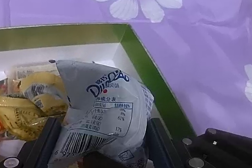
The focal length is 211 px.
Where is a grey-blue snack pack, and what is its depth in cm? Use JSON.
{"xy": [107, 105], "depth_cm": 10.5}
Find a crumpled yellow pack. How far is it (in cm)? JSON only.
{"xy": [25, 112], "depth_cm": 16.3}
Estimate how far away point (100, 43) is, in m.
0.268
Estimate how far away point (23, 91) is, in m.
0.178
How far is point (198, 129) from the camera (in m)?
0.266
